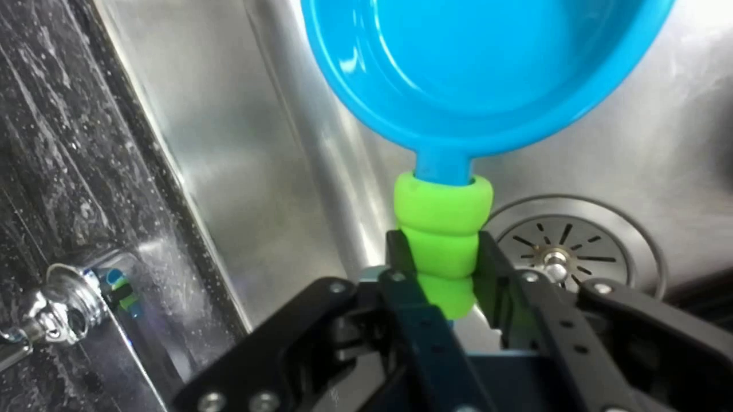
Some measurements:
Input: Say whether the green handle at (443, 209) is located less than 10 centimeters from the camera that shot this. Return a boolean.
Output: False
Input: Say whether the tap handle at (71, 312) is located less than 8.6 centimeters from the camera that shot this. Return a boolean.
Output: False
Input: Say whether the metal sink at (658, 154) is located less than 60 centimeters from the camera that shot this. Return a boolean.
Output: True
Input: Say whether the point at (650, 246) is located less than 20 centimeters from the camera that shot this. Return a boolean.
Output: False
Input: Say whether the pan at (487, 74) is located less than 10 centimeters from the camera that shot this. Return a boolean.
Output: False
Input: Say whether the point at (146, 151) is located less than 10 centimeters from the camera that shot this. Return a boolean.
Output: False
